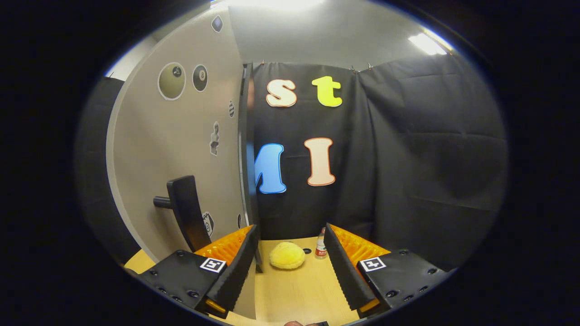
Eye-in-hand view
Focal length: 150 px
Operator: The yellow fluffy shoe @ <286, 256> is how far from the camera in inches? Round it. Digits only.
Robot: 21
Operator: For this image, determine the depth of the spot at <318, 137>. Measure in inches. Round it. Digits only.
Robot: 33
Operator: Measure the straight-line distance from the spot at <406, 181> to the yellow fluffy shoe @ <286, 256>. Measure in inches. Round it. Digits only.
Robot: 27
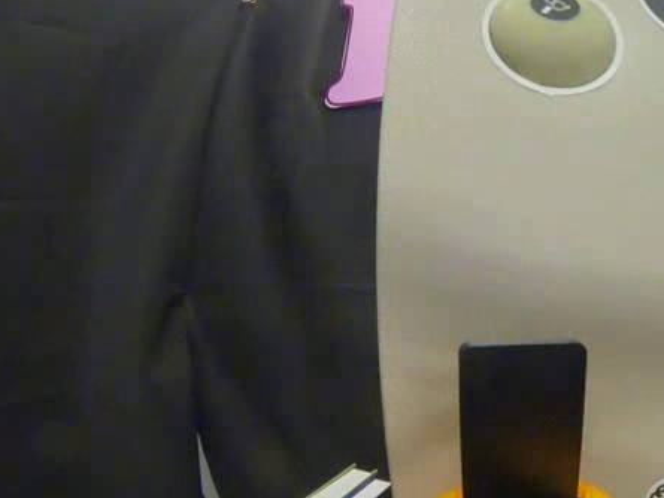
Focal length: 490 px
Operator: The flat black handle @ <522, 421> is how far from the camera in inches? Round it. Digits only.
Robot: 4
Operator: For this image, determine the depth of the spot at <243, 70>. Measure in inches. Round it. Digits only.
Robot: 37
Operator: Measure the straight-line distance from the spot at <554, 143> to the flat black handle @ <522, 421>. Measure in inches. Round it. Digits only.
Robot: 4
